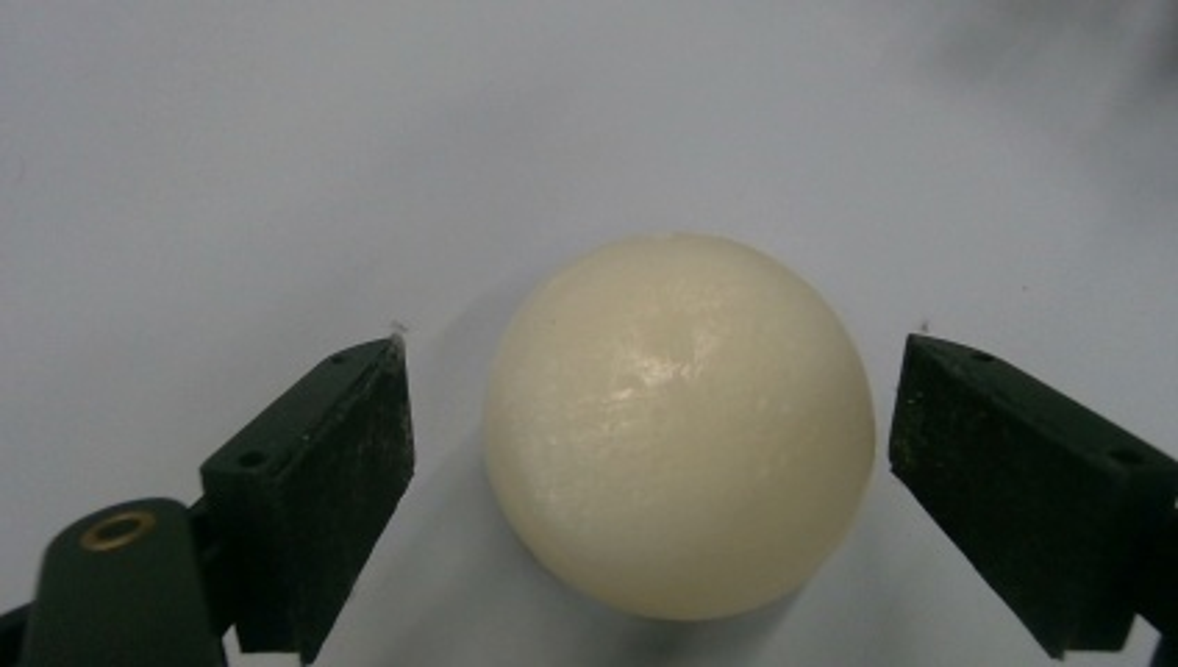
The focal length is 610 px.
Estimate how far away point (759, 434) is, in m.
0.095
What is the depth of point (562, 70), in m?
0.171
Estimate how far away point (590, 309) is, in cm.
10.3
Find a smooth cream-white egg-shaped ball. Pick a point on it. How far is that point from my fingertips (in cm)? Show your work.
Where the fingertips would meet: pixel (640, 373), depth: about 11.4 cm
Smooth cream-white egg-shaped ball: pixel (682, 429), depth: about 9.5 cm
Forward = object depth - fingertip depth = 9.5 - 11.4 = -1.9 cm
Right of the fingertips: about 0.5 cm
Down from the fingertips: about 0.8 cm
Distance = sqrt(forward^2 + right^2 + down^2) = sqrt((-1.9)^2 + 0.5^2 + 0.8^2) = 2.1 cm
